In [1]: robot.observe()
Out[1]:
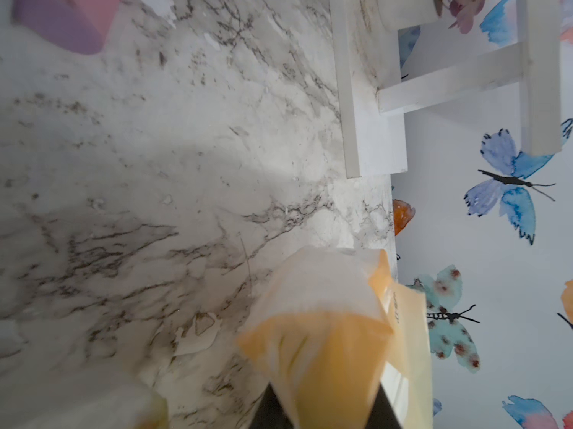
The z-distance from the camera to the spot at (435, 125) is 35.6 centimetres.
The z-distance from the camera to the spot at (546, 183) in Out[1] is 27.8 centimetres.
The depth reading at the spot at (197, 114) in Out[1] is 14.5 centimetres.
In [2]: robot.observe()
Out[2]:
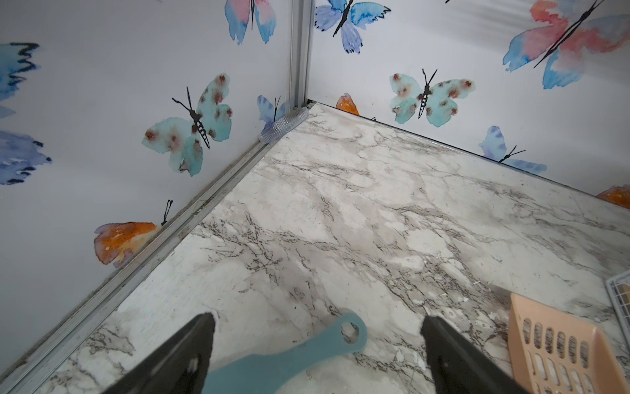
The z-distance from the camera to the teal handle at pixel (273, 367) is 18.3 centimetres.
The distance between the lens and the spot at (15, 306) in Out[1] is 9.9 centimetres.
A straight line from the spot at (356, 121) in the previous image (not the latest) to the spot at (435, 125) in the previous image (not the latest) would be 19.1 centimetres long.
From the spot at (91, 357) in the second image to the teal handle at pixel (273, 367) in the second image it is 14.4 centimetres.
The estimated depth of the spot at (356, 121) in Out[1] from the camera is 24.6 centimetres.
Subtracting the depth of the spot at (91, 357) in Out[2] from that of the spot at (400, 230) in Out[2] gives 11.8 centimetres.
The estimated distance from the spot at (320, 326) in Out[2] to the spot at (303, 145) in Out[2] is 26.9 centimetres.
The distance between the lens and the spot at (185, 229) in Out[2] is 25.7 centimetres.
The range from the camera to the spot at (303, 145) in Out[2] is 38.7 centimetres.
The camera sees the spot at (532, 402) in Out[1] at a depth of 31.2 centimetres.
